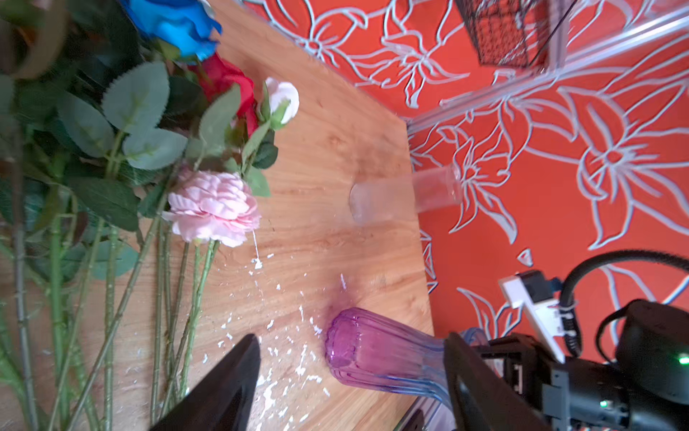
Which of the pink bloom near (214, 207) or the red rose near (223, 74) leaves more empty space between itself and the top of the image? The pink bloom.
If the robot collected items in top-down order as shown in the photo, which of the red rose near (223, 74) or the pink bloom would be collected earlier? The red rose.
